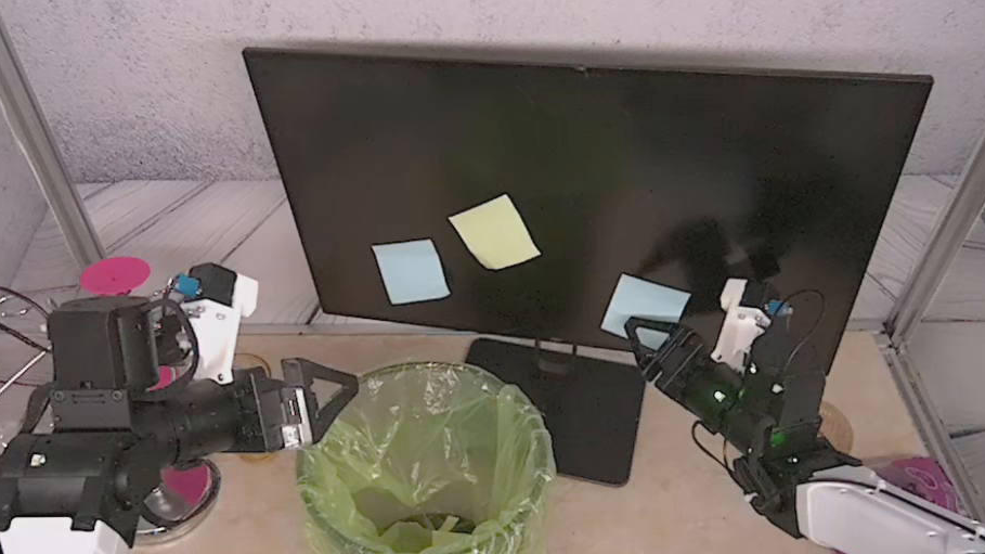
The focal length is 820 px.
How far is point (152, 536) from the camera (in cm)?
101.6
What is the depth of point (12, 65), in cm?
93.4
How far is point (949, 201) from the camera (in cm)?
109.5
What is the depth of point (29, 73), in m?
0.961
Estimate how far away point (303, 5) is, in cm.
91.3
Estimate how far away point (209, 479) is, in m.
1.037
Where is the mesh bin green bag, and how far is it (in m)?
(425, 484), 0.892 m
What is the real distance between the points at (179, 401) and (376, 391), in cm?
26.0
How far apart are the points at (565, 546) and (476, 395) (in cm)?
27.7
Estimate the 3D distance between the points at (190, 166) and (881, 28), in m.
0.848
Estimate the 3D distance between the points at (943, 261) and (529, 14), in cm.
67.6
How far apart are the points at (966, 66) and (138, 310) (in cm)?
96.5
